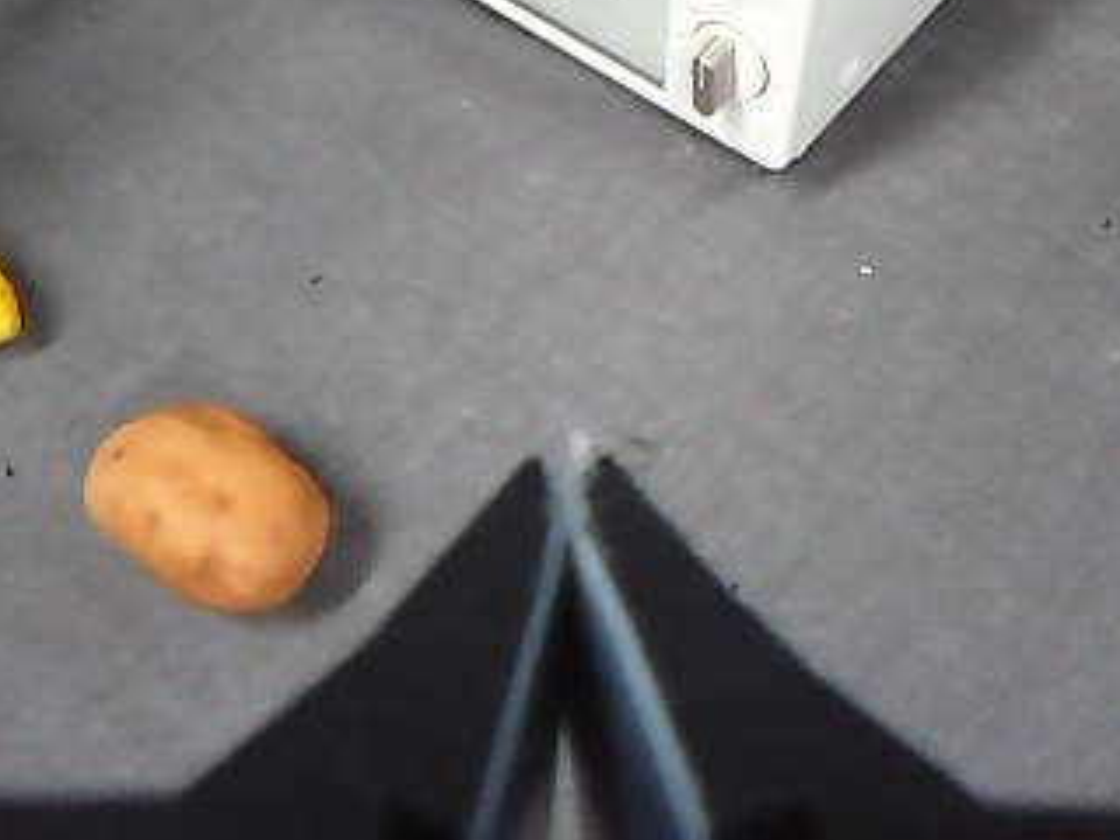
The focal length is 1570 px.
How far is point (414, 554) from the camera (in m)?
0.59
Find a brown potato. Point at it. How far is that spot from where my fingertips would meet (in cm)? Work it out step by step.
Where the fingertips would meet: pixel (573, 495), depth ≈ 13.4 cm
Brown potato: pixel (190, 484), depth ≈ 54.7 cm
Forward = object depth - fingertip depth = 54.7 - 13.4 = 41.3 cm
Right of the fingertips ≈ -13.3 cm
Down from the fingertips ≈ 7.6 cm
Total distance = √(forward² + right² + down²) = √(41.3² + (-13.3)² + 7.6²) = 44.0 cm
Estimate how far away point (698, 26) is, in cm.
63.4
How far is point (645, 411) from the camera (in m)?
0.63
